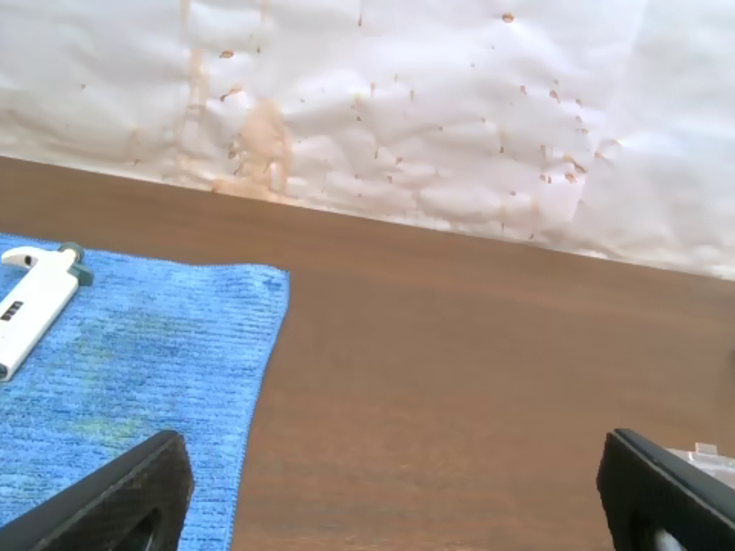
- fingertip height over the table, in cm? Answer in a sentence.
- To bring its tips level with the table, the hand must descend 16.9 centimeters.
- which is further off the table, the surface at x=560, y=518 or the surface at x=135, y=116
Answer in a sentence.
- Of the surface at x=560, y=518 and the surface at x=135, y=116, the surface at x=135, y=116 is higher.
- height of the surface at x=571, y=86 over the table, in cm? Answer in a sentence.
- The surface at x=571, y=86 is 19.4 centimeters above the table.
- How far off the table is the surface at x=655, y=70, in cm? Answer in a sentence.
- Measured up from the table, the surface at x=655, y=70 is at 22.7 centimeters.
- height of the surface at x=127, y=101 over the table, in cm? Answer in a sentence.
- The surface at x=127, y=101 is 8.7 centimeters above the table.
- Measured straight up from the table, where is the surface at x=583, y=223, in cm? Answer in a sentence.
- Measured up from the table, the surface at x=583, y=223 is at 3.9 centimeters.
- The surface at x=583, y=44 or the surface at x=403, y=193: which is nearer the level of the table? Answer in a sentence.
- The one that's lower is the surface at x=403, y=193.
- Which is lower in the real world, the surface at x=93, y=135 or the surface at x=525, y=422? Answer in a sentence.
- The one that's lower is the surface at x=525, y=422.
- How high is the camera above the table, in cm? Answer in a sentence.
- The lens's height over the table is 24.7 centimeters.
